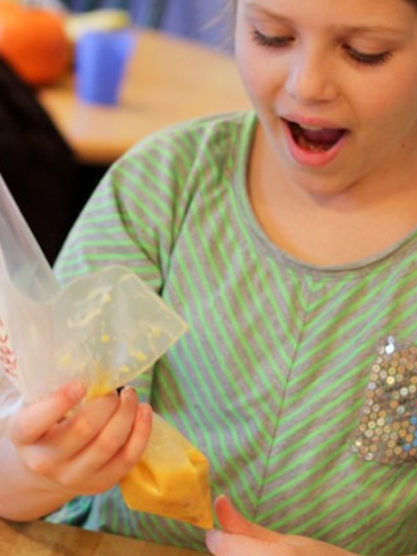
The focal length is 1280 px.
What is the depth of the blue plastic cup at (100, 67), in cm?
218.9
